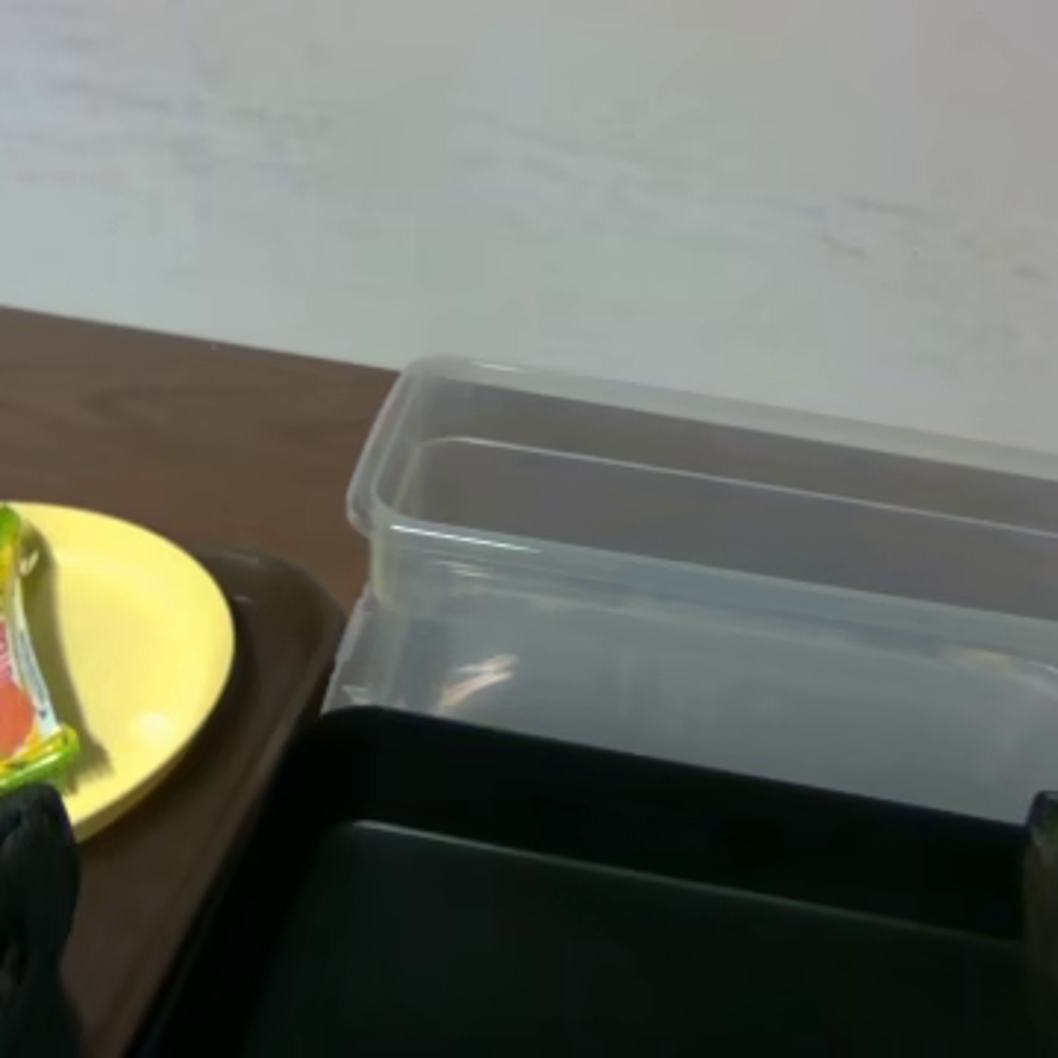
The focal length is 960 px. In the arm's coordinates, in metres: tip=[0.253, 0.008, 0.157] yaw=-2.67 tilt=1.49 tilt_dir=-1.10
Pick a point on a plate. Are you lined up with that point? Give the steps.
Plate: pixel (124, 606)
Going straight down, the gripper lands: below the picture
Gap right in the picture ≈ -0.143 m
Gap up in the picture ≈ 0.235 m
Picture right, in the arm's axes = (cos(yaw), sin(yaw)) = (cos(-2.67), sin(-2.67)) = (-0.891, -0.454)
Picture up, in the arm's axes = (-sin(yaw), cos(yaw)) = (0.454, -0.891)
Move = gap right * picture right + gap up * picture up = -0.143 * (-0.891, -0.454) + 0.235 * (0.454, -0.891) = (0.234, -0.144) m
Goal = tip + move = (0.253, 0.008) + (0.234, -0.144) = (0.487, -0.136) m
Distance to move = sqrt(0.234^2 + (-0.144)^2) = 0.275 m
Lined up (within 0.02 m)? 0.275 >= 0.02, so no
